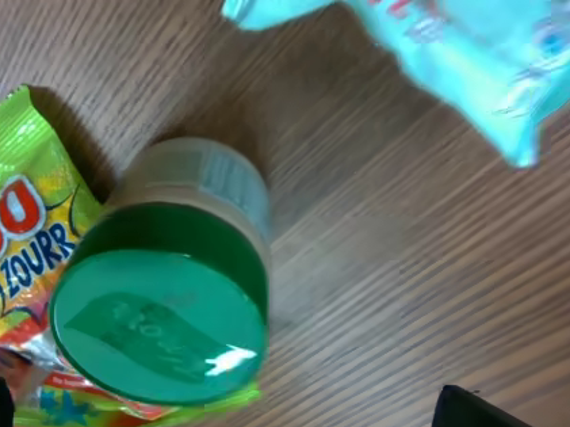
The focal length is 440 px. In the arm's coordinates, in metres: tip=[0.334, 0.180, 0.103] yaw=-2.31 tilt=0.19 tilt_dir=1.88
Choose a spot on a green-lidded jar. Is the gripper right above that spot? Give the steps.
Green-lidded jar: pixel (161, 326)
Going straight down, the gripper lands at: (233, 305)
Offset right in the image: about -0.020 m
Offset up in the image: about -0.009 m
Image right, in the arm's axes = (cos(yaw), sin(yaw)) = (cos(-2.31), sin(-2.31)) = (-0.674, -0.739)
Image up, in the arm's axes = (-sin(yaw), cos(yaw)) = (0.739, -0.674)
Move = offset right * image right + offset up * image up = -0.020 * (-0.674, -0.739) + (-0.009) * (0.739, -0.674) = (0.007, 0.021) m
New position = tip + move = (0.334, 0.180) + (0.007, 0.021) = (0.341, 0.201) m
Distance to move = sqrt(0.007^2 + 0.021^2) = 0.022 m
Lined up (within 0.02 m)? 0.022 >= 0.02, so no
